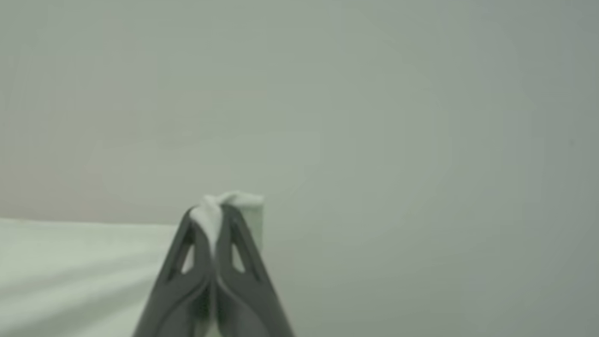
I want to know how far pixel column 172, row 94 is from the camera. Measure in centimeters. 22.5
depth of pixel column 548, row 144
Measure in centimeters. 25.3
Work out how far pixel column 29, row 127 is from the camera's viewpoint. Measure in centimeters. 19.8
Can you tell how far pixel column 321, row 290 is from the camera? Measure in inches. 9.3
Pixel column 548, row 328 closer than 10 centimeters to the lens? nope
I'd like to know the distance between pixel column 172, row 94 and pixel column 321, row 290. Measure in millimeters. 137
